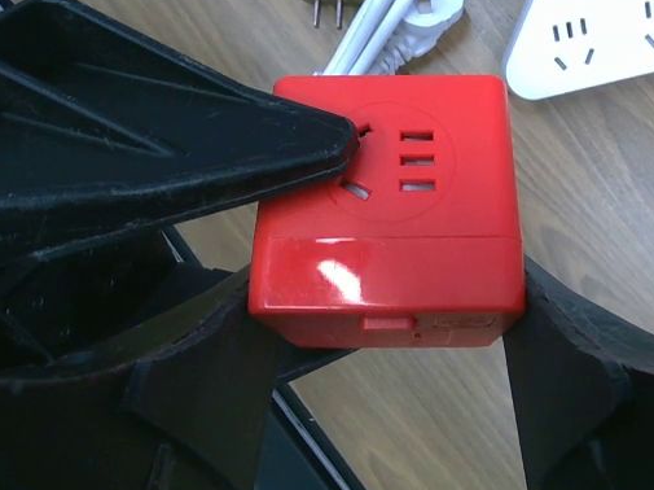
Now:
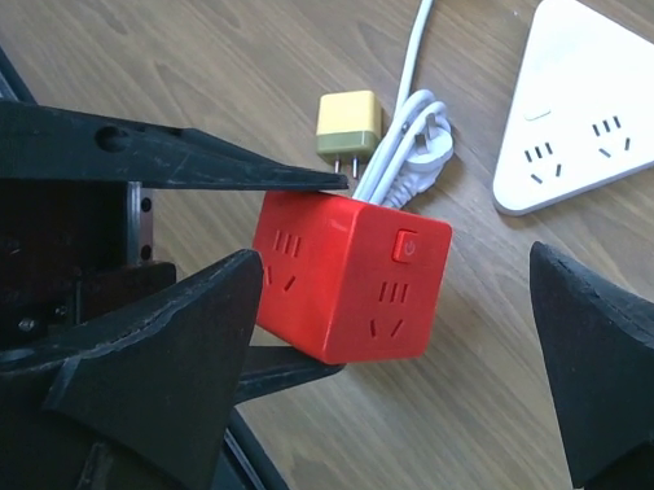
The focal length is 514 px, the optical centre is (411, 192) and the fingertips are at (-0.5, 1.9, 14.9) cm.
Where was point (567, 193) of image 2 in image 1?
[593, 86]
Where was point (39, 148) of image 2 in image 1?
out of view
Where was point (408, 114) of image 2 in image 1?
out of view
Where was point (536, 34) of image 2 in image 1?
out of view
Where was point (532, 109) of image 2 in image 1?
out of view
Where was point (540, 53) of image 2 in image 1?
out of view
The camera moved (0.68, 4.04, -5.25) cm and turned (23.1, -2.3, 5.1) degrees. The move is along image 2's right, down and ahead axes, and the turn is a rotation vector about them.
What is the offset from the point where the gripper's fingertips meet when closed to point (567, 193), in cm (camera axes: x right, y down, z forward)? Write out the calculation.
In image 1: (593, 86)
Lens distortion: small
With the camera's turn undone = (593, 86) rotated by (-23.1, 2.3, -5.1) degrees = (614, 279)
Disparity in y = 279 − 193 = 86 px
Pixels from centre = 279 − 192 = 87 px
Depth = (focal length × move down − pixels from centre × move ahead) ÷ disparity = (514 × 4.04 − 87 × (-5.25)) ÷ 86 = (2076.56 − (-456.75)) ÷ 86 = 2533.31 ÷ 86 = 29.5 cm
Right of the camera = (x − centre x) × depth ÷ focal length = (567 − 411) × 29.5 ÷ 514 = 9.0 cm
Down from the camera = (y − centre y) × depth ÷ focal length = (193 − 192) × 29.5 ÷ 514 = 0.1 cm
From the fingertips = (right, down, depth) − fingertips = (9.0, 0.1, 29.5) − (-0.5, 1.9, 14.9) = (9.5, -1.8, 14.6) cm
Would the fingertips close on that exact spot? no
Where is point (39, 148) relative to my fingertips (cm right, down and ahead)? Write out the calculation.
In image 1: out of view, so can't triangulate
Depth by eye ≈ 14.7 cm
Right of the camera ≈ -10.8 cm
Down from the camera ≈ -1.3 cm
From the fingertips = (right, down, depth) − fingertips = (-10.8, -1.3, 14.7) − (-0.5, 1.9, 14.9) = (-10.3, -3.2, -0.2) cm
Would the fingertips close on that exact spot? no
